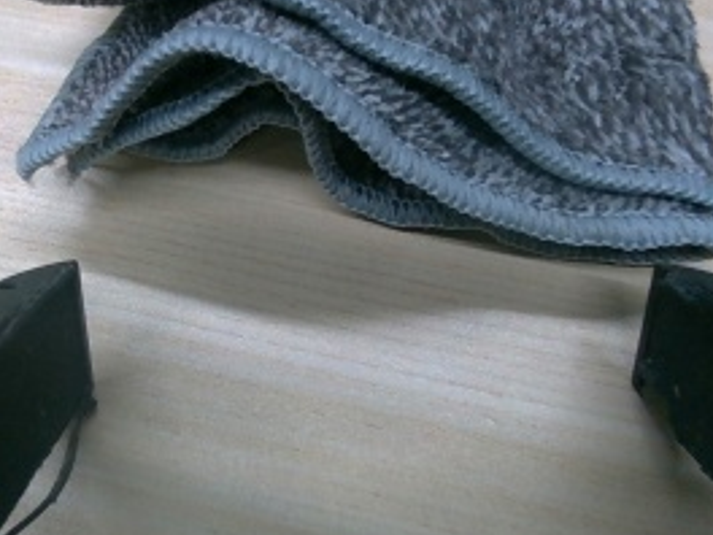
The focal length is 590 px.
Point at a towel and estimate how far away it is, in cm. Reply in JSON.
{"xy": [387, 71], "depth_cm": 8.9}
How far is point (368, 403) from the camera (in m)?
0.097
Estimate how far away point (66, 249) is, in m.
0.111
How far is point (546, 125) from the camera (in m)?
0.096
